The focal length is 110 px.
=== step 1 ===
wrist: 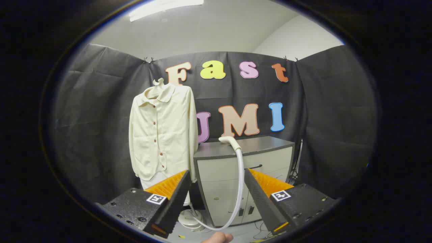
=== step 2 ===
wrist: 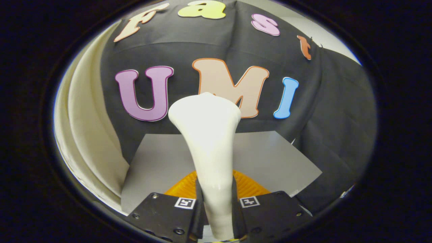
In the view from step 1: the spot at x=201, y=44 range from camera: 111.3 centimeters
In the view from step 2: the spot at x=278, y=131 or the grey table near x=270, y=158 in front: the grey table near x=270, y=158
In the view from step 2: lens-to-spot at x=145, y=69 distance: 29.7 centimeters
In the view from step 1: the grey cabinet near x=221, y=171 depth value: 44.8 centimeters
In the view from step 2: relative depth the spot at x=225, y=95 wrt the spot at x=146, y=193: 28.3 centimeters
